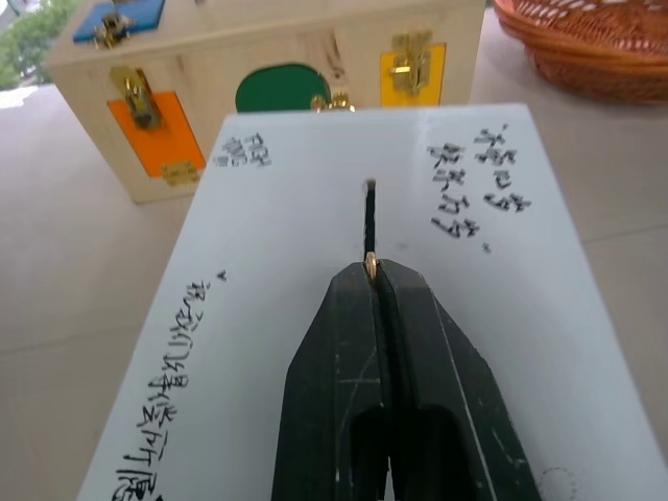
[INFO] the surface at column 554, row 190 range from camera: 12.8 centimetres
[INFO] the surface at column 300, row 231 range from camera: 12.6 centimetres
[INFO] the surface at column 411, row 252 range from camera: 11.8 centimetres
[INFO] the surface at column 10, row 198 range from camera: 36.5 centimetres
